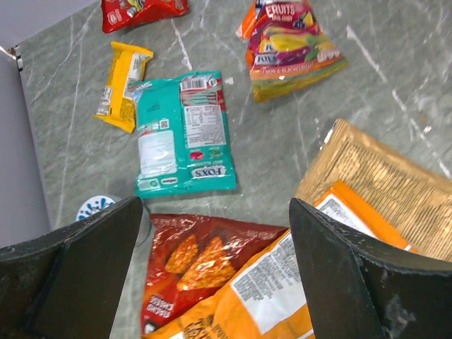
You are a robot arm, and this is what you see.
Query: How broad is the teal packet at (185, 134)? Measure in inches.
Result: Close to 4.8 inches.
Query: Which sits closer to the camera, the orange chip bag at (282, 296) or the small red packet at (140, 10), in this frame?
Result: The orange chip bag.
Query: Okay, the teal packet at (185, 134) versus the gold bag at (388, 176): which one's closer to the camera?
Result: The gold bag sits closer.
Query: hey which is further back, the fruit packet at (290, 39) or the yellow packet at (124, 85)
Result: Looks like the yellow packet.
